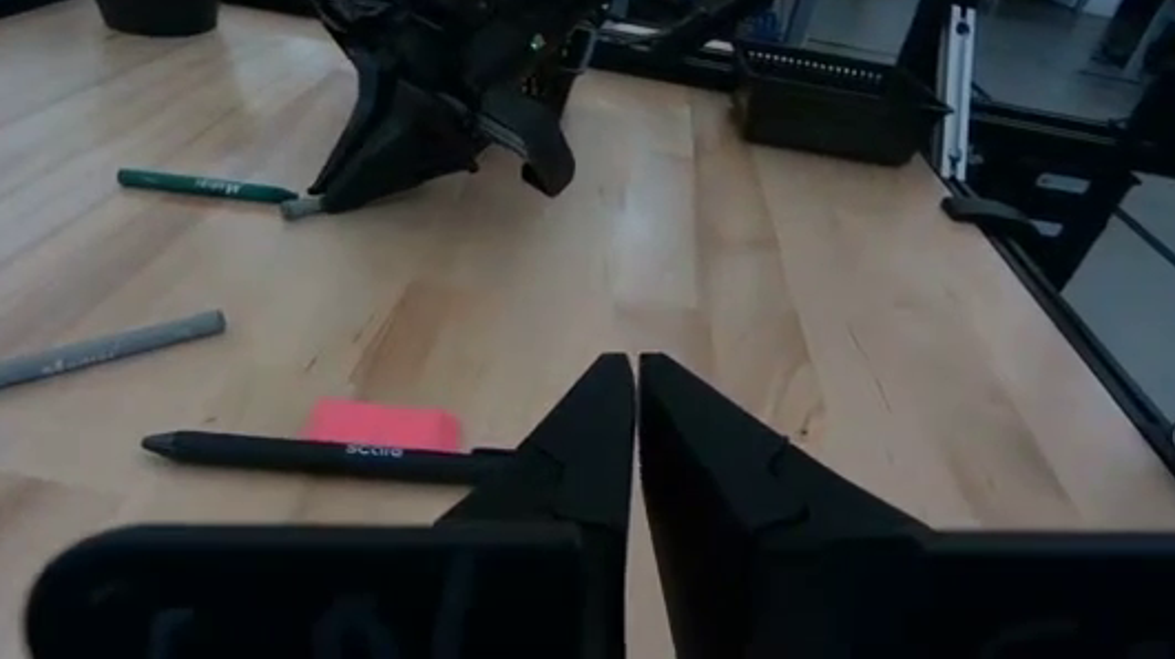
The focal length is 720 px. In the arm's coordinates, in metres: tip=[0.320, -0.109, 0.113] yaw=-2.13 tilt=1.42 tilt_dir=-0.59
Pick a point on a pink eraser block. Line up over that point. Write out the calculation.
Pink eraser block: pixel (346, 421)
Going straight down, the gripper lands: below the picture
Offset right in the picture ≈ -0.071 m
Offset up in the picture ≈ 0.104 m
Picture right, in the arm's axes = (cos(yaw), sin(yaw)) = (cos(-2.13), sin(-2.13)) = (-0.531, -0.848)
Picture up, in the arm's axes = (-sin(yaw), cos(yaw)) = (0.848, -0.531)
Move = offset right × picture right + offset up × picture up = -0.071 × (-0.531, -0.848) + 0.104 × (0.848, -0.531) = (0.126, 0.005) m
New position = tip + move = (0.320, -0.109) + (0.126, 0.005) = (0.446, -0.104) m
Distance to move = √(0.126² + 0.005²) = 0.126 m
Lined up already (within 0.02 m)? 0.126 ≥ 0.02, so no
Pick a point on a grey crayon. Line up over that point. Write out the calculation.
Grey crayon: pixel (47, 363)
Going straight down, the gripper lands: below the picture
Offset right in the picture ≈ -0.180 m
Offset up in the picture ≈ 0.116 m
Picture right, in the arm's axes = (cos(yaw), sin(yaw)) = (cos(-2.13), sin(-2.13)) = (-0.531, -0.848)
Picture up, in the arm's axes = (-sin(yaw), cos(yaw)) = (0.848, -0.531)
Move = offset right × picture right + offset up × picture up = -0.180 × (-0.531, -0.848) + 0.116 × (0.848, -0.531) = (0.194, 0.091) m
New position = tip + move = (0.320, -0.109) + (0.194, 0.091) = (0.514, -0.018) m
Distance to move = √(0.194² + 0.091²) = 0.214 m
Lined up already (within 0.02 m)? 0.214 ≥ 0.02, so no
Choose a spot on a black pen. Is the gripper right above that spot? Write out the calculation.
Black pen: pixel (213, 450)
Going straight down, the gripper lands: below the picture
Offset right in the picture ≈ -0.107 m
Offset up in the picture ≈ 0.085 m
Picture right, in the arm's axes = (cos(yaw), sin(yaw)) = (cos(-2.13), sin(-2.13)) = (-0.531, -0.848)
Picture up, in the arm's axes = (-sin(yaw), cos(yaw)) = (0.848, -0.531)
Move = offset right × picture right + offset up × picture up = -0.107 × (-0.531, -0.848) + 0.085 × (0.848, -0.531) = (0.129, 0.046) m
New position = tip + move = (0.320, -0.109) + (0.129, 0.046) = (0.449, -0.063) m
Distance to move = √(0.129² + 0.046²) = 0.137 m
Lined up (within 0.02 m)? 0.137 ≥ 0.02, so no
